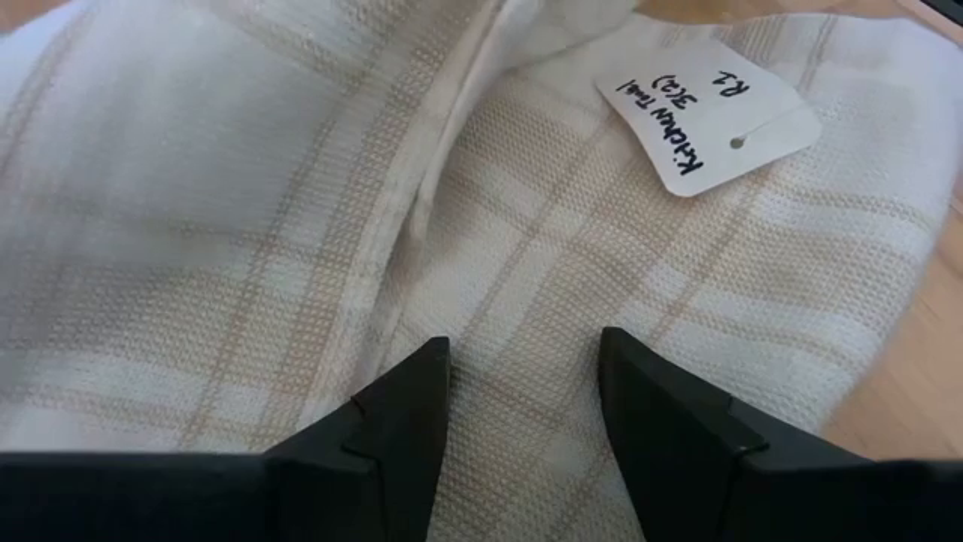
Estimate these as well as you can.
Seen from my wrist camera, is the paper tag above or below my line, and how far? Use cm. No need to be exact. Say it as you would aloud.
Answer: Up five centimetres
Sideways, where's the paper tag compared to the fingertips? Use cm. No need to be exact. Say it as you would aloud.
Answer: Right four centimetres
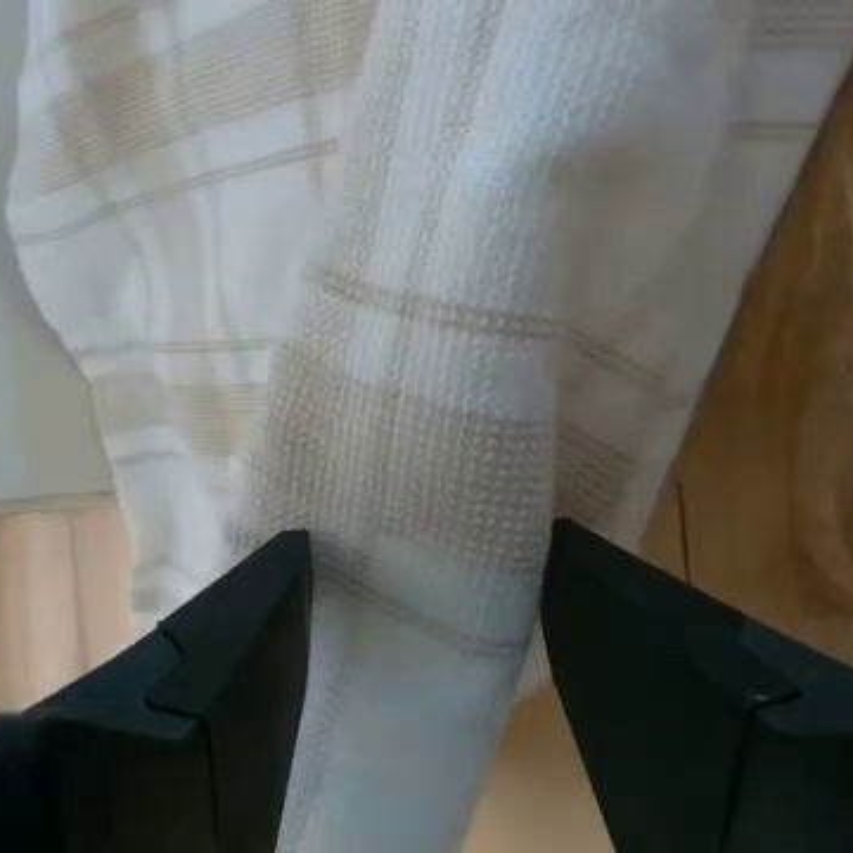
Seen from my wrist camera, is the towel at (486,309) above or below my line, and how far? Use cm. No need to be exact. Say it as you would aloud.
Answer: Up four centimetres
